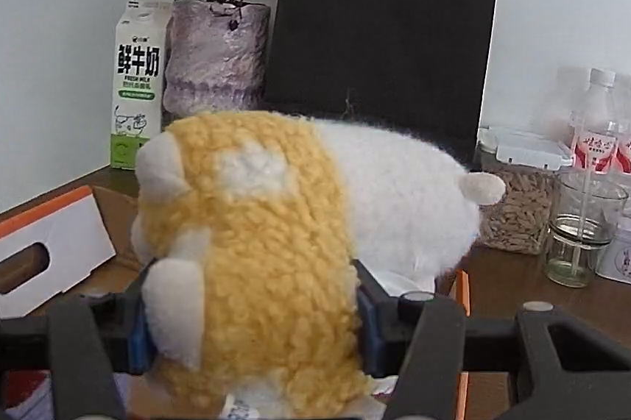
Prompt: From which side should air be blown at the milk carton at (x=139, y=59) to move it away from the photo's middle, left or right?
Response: right

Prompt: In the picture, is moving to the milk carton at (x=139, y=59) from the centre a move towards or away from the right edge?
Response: away from

